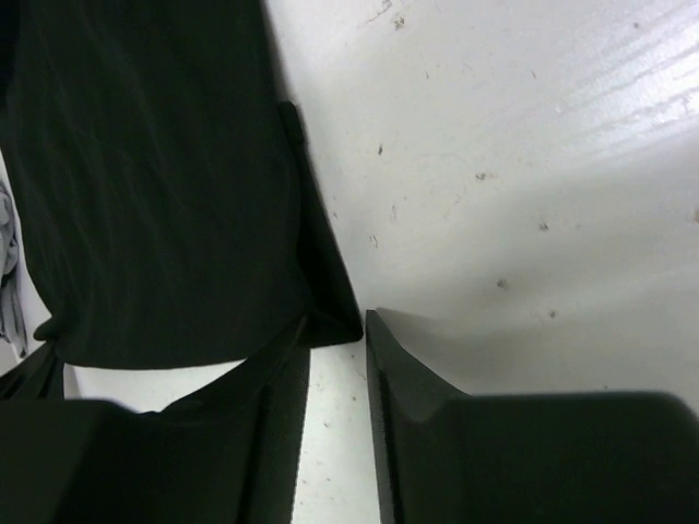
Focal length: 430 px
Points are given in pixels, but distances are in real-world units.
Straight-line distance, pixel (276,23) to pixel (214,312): 13.4 cm.
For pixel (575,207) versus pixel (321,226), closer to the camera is pixel (575,207).
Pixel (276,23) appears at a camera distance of 15.4 cm.
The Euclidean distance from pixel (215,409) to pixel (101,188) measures 25.4 cm.
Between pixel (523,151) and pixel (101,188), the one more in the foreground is pixel (523,151).
